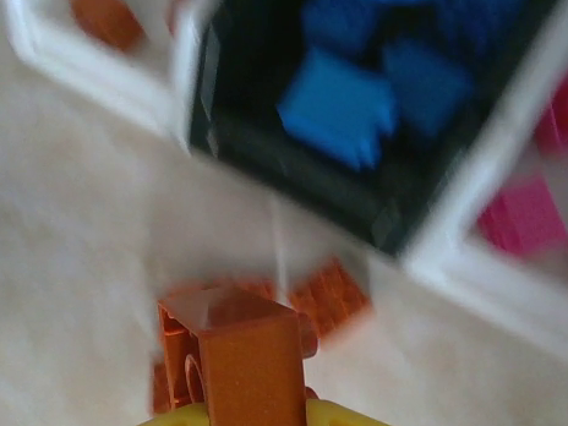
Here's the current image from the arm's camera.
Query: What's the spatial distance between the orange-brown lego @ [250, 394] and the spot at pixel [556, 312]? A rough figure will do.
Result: Around 16 centimeters
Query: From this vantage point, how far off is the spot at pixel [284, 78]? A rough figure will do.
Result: Around 26 centimeters
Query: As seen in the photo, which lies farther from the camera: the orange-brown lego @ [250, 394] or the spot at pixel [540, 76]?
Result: The spot at pixel [540, 76]
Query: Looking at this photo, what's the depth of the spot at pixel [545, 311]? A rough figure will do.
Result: Around 20 centimeters
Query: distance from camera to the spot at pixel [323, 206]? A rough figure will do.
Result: Around 22 centimeters
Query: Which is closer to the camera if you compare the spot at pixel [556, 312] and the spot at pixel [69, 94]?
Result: The spot at pixel [556, 312]
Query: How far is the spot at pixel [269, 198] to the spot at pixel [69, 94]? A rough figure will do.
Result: Around 14 centimeters
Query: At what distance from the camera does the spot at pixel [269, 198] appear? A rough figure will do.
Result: Around 26 centimeters
